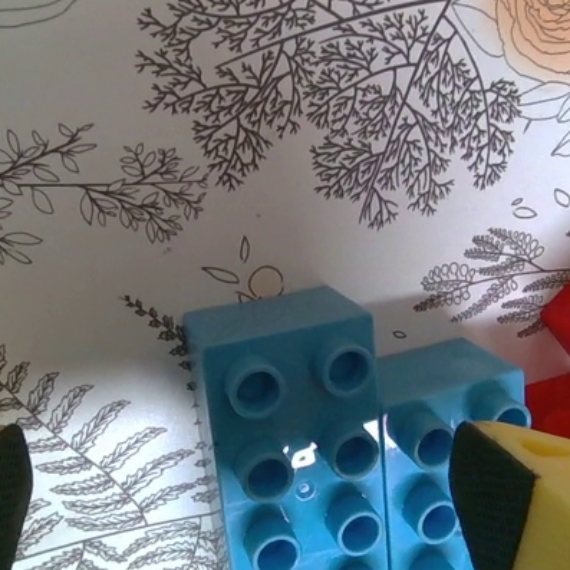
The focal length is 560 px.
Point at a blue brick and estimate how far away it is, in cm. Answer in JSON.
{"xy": [286, 366], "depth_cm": 9.5}
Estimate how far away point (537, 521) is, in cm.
6.8
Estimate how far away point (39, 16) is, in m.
0.10
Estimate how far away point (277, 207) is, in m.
0.11
